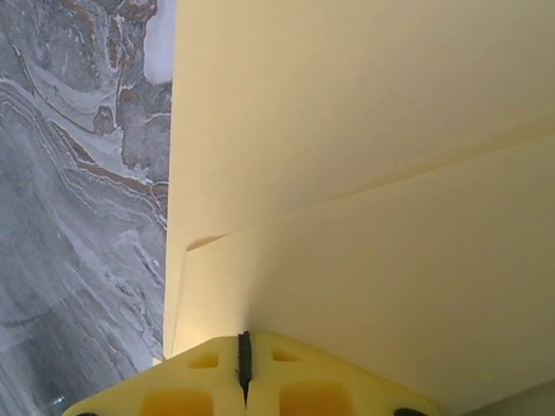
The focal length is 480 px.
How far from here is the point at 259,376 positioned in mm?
74

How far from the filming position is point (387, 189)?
6.5 centimetres

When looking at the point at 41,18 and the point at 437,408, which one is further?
the point at 41,18

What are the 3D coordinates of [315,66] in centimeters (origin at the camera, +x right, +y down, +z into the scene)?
(0.5, -2.0, 6.5)

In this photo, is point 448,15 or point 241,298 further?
point 241,298

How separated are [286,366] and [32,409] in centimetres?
22.8

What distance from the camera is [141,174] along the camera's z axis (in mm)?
103

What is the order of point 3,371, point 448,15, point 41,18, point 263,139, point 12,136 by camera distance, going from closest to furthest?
point 448,15
point 263,139
point 41,18
point 12,136
point 3,371

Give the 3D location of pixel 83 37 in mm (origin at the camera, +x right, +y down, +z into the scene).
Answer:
(-43, -38, 101)

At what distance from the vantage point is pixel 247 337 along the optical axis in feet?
0.291

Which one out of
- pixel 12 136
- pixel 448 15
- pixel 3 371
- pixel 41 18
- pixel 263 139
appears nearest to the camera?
pixel 448 15

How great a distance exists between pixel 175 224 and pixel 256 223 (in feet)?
0.080

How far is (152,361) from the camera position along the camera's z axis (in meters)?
0.131

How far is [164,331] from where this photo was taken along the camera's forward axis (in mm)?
120

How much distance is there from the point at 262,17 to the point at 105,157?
0.061 metres

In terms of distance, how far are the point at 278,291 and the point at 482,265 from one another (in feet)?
0.119

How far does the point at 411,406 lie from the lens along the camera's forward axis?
0.219 feet

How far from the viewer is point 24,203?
0.518ft

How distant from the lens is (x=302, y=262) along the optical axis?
3.12 inches

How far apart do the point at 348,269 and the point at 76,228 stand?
0.307 ft

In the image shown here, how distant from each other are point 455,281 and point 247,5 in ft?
0.158

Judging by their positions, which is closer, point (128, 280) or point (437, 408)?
point (437, 408)

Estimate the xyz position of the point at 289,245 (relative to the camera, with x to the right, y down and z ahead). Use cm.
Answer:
(0.2, 0.6, 8.0)
